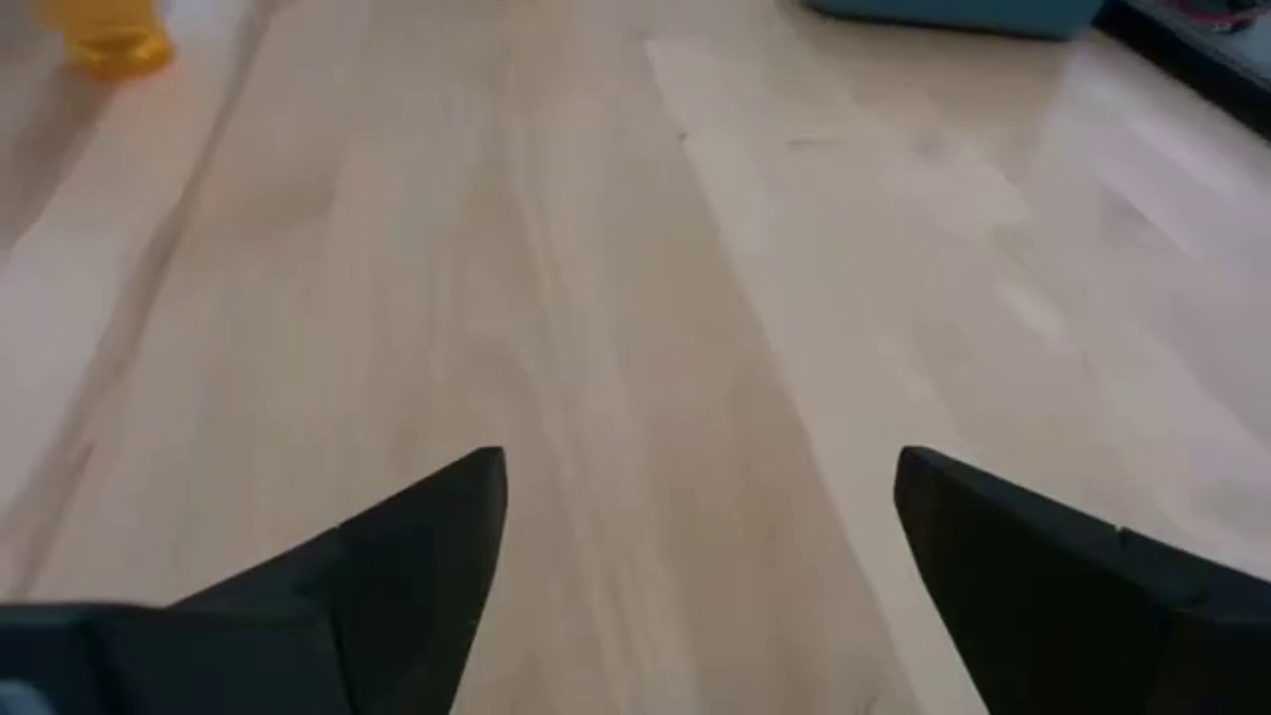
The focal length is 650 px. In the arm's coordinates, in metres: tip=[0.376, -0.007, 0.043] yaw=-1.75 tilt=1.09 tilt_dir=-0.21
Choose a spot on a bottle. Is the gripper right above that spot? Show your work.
Bottle: pixel (116, 38)
Where the gripper would land: (668, 596)
Gap right in the image ~ -0.229 m
Gap up in the image ~ 0.219 m
Image right, in the arm's axes = (cos(yaw), sin(yaw)) = (cos(-1.75), sin(-1.75)) = (-0.178, -0.984)
Image up, in the arm's axes = (-sin(yaw), cos(yaw)) = (0.984, -0.178)
Move = gap right * image right + gap up * image up = -0.229 * (-0.178, -0.984) + 0.219 * (0.984, -0.178) = (0.256, 0.186) m
Target = tip + move = (0.376, -0.007) + (0.256, 0.186) = (0.632, 0.179) m
Length of the move = sqrt(0.256**2 + 0.186**2) = 0.316 m
Lined up (within 0.02 m)? 0.316 >= 0.02, so no
